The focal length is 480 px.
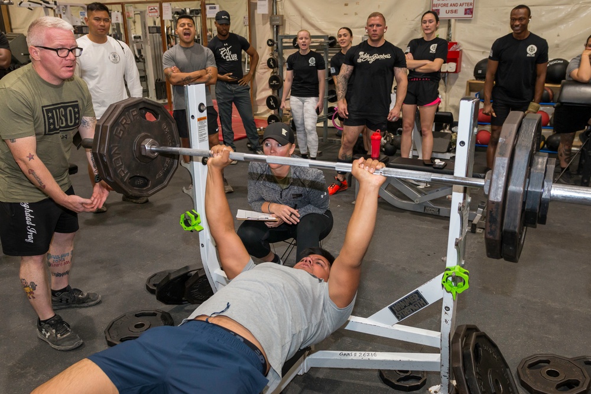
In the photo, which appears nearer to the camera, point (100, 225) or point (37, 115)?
point (37, 115)

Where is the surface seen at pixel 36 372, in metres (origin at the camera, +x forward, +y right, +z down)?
(1.91, -1.03, 0.70)

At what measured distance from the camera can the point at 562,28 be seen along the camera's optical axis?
498cm

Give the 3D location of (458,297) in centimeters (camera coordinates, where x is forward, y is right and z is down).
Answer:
(238, 81, 50)

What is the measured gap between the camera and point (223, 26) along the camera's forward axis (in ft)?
14.9

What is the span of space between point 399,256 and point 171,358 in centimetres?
190

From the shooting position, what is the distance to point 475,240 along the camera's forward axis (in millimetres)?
3049

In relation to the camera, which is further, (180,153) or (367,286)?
(367,286)

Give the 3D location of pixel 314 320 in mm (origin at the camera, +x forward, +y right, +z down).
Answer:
(1495, 60, 384)

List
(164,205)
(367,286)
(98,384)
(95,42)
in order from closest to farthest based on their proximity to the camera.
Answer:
(98,384), (367,286), (95,42), (164,205)

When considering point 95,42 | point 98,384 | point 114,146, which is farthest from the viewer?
point 95,42

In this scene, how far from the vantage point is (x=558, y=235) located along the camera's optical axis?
3.13 m

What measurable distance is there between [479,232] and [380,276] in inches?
37.0

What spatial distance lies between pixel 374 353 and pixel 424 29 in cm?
311

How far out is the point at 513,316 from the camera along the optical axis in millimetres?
2240

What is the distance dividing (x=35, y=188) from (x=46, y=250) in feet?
0.89

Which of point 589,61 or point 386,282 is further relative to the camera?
point 589,61

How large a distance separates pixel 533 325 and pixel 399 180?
1.71 meters

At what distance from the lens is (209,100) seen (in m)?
3.67

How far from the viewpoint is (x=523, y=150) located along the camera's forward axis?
1.12m

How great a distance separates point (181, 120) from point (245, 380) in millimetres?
2980

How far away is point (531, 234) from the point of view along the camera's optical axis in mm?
3135

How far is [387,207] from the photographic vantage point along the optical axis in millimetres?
3723
